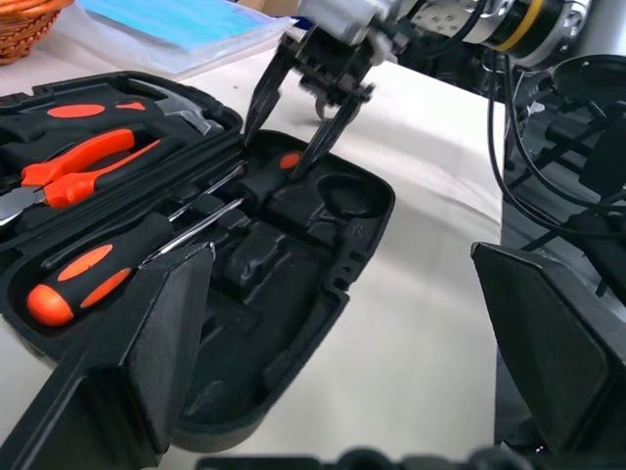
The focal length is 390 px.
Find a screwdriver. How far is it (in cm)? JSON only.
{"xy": [94, 274], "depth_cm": 18.3}
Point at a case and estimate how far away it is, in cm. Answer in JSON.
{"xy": [291, 254], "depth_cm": 24.4}
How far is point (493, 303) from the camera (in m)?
0.092
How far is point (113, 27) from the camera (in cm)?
47.3
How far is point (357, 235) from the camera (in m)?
0.259
